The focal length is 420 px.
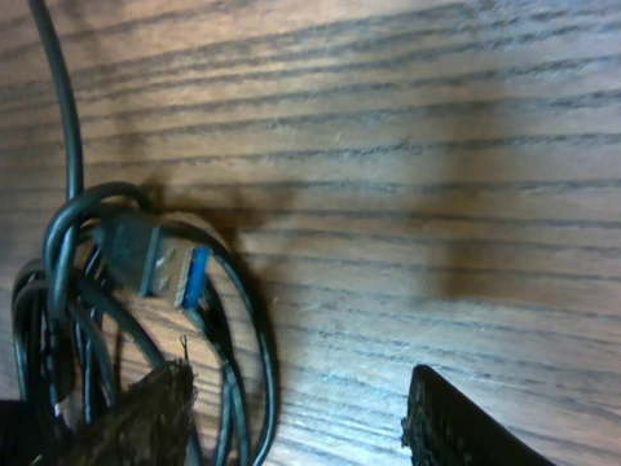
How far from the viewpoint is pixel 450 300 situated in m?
0.113

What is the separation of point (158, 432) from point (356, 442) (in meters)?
0.080

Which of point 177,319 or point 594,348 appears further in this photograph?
point 177,319

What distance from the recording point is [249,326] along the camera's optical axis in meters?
0.135

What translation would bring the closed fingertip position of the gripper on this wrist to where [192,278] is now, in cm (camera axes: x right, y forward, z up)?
(-2.8, 1.0, 2.3)

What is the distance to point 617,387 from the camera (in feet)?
0.348

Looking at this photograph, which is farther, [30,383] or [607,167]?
[30,383]

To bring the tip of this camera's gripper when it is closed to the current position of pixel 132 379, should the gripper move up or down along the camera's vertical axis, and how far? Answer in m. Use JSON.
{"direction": "down", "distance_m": 0.021}

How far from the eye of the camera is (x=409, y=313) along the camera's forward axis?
11.7 centimetres

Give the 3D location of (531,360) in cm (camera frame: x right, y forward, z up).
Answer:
(5.8, 11.1, -3.4)

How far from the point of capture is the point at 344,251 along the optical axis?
0.118 metres

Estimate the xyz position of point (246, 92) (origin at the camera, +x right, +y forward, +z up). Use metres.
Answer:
(-0.018, 0.115, 0.039)

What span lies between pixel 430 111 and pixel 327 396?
3.54 inches

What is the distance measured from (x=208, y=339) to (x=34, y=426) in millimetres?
78

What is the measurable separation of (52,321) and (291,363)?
0.296ft

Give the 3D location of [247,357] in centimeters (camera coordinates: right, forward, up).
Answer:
(-2.1, 13.8, -4.1)

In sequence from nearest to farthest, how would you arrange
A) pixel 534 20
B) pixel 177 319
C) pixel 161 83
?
pixel 534 20
pixel 161 83
pixel 177 319

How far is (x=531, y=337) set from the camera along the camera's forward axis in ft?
0.358

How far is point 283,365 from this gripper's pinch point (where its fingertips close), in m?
0.041

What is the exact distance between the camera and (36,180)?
0.146m

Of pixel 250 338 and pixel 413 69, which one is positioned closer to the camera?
pixel 413 69

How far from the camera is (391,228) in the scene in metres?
0.113

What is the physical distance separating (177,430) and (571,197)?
101 mm

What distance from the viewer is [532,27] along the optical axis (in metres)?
0.092

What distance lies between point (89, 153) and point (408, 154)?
10.1cm

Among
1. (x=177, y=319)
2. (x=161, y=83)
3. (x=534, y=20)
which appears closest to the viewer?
(x=534, y=20)

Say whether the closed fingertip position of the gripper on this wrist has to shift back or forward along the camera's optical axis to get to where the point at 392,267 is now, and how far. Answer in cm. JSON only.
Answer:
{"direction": "forward", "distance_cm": 2.0}
